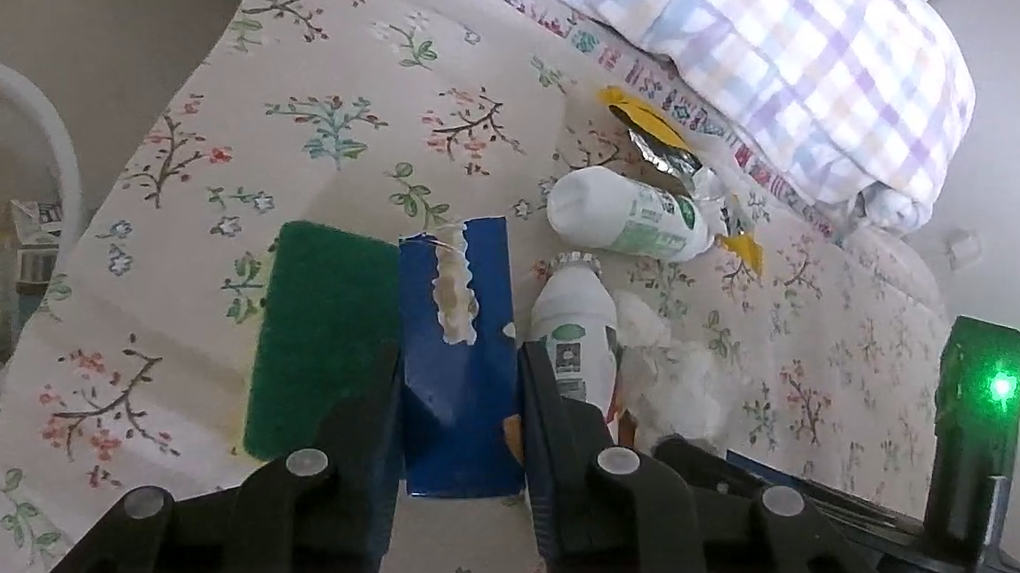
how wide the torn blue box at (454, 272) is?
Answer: 2.4 centimetres
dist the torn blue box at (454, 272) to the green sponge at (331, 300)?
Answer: About 7.2 centimetres apart.
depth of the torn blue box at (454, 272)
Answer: Somewhere near 12.3 centimetres.
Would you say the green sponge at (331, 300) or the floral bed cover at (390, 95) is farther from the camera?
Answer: The more distant is the floral bed cover.
